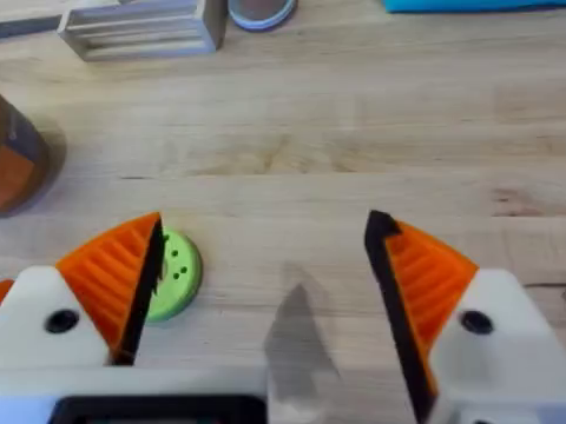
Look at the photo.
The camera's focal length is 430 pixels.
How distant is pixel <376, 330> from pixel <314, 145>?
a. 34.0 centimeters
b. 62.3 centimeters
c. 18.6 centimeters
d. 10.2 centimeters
c.

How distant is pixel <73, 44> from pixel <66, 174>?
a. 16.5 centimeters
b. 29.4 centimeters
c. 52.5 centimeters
a.

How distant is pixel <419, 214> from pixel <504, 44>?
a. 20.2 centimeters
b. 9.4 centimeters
a.

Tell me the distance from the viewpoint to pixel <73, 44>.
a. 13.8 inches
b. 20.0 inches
b.

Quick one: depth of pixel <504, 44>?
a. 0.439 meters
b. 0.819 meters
a.

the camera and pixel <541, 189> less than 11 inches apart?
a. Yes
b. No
b.

